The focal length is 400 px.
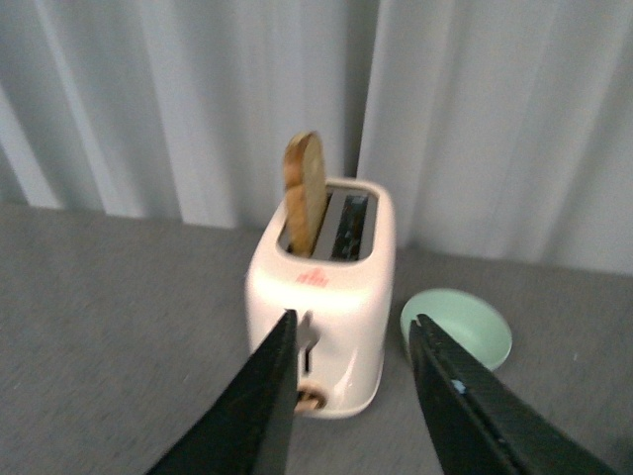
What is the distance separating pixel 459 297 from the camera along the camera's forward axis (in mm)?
489

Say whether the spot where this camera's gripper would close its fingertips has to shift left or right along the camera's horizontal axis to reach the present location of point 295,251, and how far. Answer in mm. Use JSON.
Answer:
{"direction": "left", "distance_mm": 29}

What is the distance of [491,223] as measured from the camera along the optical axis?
0.60 m

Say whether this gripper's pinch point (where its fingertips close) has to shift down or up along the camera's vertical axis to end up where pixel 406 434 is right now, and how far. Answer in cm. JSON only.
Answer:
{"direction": "down", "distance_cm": 16.5}

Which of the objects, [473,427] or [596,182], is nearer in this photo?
[473,427]

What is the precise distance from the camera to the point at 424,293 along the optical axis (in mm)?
487

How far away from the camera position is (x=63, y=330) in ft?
1.60

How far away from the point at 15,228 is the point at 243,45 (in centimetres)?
51.8

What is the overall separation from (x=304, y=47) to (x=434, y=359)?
1.568 ft

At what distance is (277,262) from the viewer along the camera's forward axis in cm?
33.8

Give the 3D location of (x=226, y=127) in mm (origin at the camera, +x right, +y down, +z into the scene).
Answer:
(-134, -174, 592)

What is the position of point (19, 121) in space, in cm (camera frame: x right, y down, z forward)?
(-47.5, -19.5, 62.6)

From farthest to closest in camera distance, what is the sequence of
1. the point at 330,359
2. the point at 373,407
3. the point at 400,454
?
the point at 373,407 > the point at 400,454 > the point at 330,359

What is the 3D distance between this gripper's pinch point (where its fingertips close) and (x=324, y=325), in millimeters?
214

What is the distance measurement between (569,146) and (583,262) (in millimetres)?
202

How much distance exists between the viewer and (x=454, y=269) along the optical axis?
609mm

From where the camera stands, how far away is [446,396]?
0.08 metres

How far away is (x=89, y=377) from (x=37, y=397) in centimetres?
4.9

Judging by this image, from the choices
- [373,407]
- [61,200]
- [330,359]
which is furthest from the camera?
[61,200]

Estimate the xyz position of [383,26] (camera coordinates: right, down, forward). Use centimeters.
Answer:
(7.8, -25.1, 45.4)

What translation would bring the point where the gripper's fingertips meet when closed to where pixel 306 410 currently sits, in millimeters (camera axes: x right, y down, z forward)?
(-18, 132, 259)

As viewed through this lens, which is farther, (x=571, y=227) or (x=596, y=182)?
(x=571, y=227)

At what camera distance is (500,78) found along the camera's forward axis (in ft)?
1.56

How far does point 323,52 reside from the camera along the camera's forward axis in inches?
19.07

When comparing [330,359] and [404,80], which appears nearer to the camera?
[330,359]

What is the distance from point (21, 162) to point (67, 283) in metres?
0.28

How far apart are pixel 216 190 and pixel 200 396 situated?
0.34m
